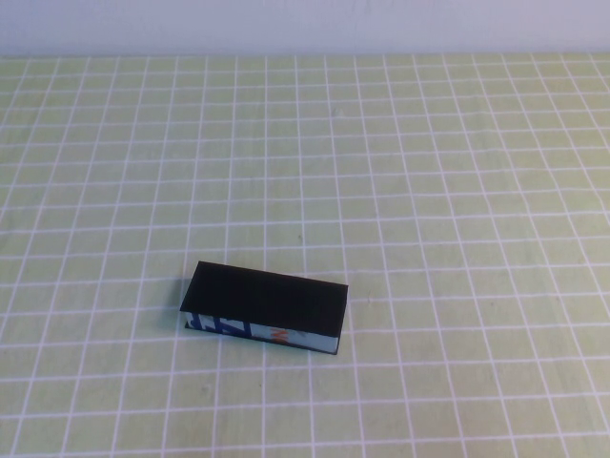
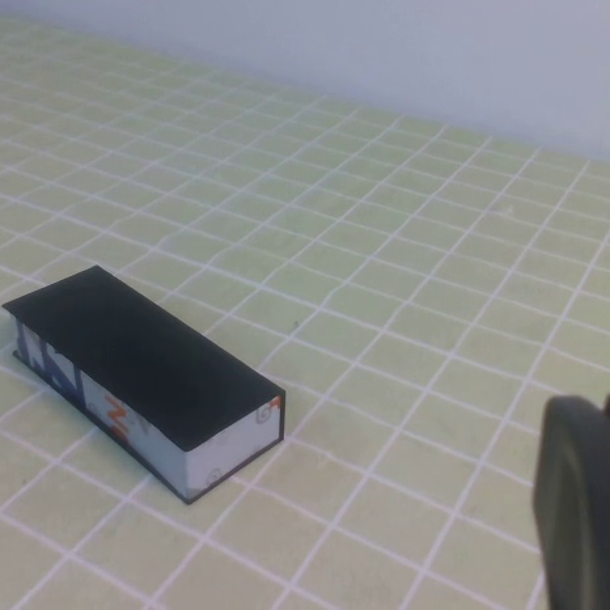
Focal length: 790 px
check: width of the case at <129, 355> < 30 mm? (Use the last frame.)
No
